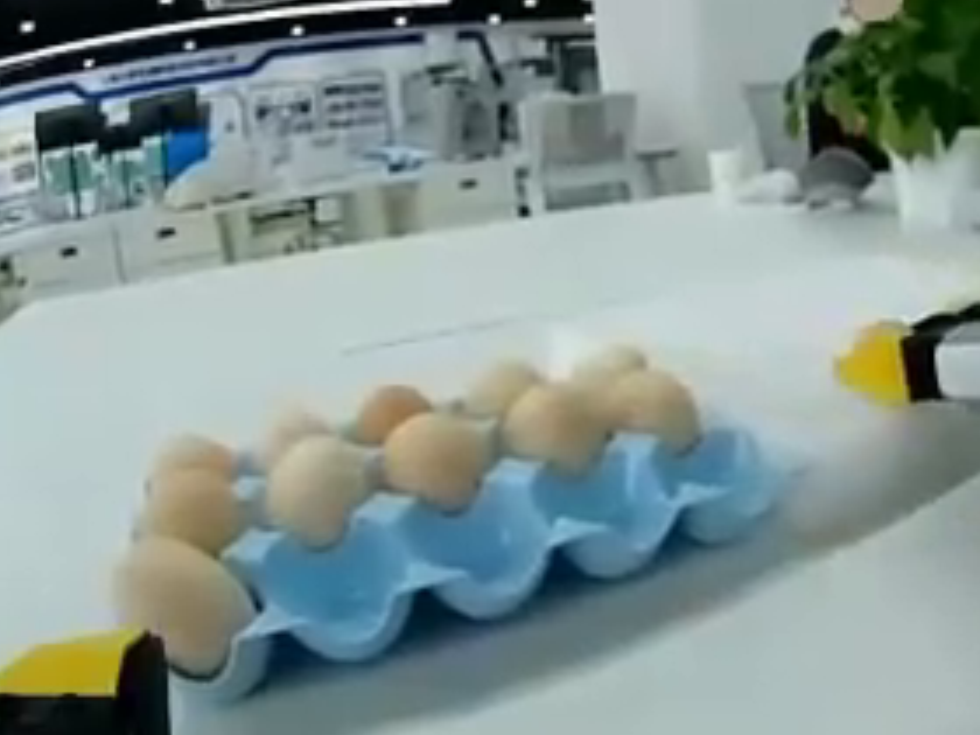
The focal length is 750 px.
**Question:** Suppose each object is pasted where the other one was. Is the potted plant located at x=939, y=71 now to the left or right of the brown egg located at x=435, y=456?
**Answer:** Left

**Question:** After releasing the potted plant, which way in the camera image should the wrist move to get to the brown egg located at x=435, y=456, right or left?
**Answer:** Left

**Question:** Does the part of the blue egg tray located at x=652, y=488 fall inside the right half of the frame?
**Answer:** Yes

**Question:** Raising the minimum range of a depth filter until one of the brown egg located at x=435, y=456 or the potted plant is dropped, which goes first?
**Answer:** The brown egg

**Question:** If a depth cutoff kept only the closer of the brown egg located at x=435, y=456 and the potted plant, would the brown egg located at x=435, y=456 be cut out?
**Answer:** No

